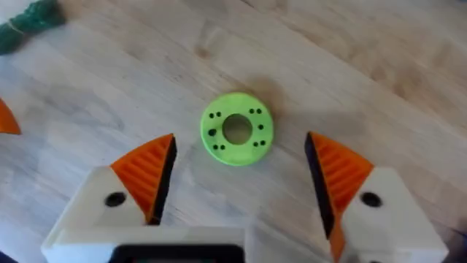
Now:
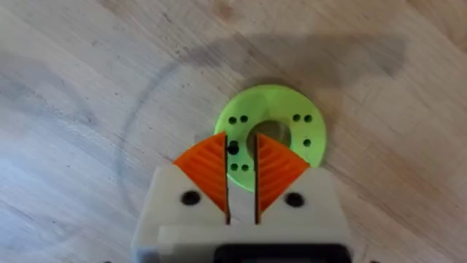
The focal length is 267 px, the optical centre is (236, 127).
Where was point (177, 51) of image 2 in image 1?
[175, 78]
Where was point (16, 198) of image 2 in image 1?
[65, 186]
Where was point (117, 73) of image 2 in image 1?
[137, 94]
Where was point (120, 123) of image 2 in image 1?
[139, 126]
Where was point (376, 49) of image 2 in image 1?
[298, 67]
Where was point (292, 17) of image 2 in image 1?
[243, 53]
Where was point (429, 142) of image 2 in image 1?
[344, 125]
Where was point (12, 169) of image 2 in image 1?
[65, 164]
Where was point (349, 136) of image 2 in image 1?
[290, 124]
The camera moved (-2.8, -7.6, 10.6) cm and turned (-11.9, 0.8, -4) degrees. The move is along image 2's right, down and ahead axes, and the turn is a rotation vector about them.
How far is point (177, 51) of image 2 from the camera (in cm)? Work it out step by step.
Match in image 1: (175, 78)
Lens distortion: small
With the camera's turn undone = (175, 78) rotated by (11.9, -0.8, 4) degrees = (173, 13)
Shift in y = 13 - 51 = -38 px
Pixels from centre = 13 - 127 = -114 px
Depth = (focal length * move down - pixels from centre * move ahead) / shift = (267 * (-7.6) - (-114) * 10.6) / (-38) = (-2029.2 - (-1208.4)) / (-38) = -820.8 / (-38) = 21.6 cm
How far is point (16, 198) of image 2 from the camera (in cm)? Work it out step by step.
Match in image 1: (65, 186)
Lens distortion: small
With the camera's turn undone = (65, 186) rotated by (11.9, -0.8, 4) degrees = (61, 118)
Shift in y = 118 - 198 = -80 px
Pixels from centre = 118 - 127 = -9 px
Depth = (focal length * move down - pixels from centre * move ahead) / shift = (267 * (-7.6) - (-9) * 10.6) / (-80) = (-2029.2 - (-95.4)) / (-80) = -1933.8 / (-80) = 24.2 cm
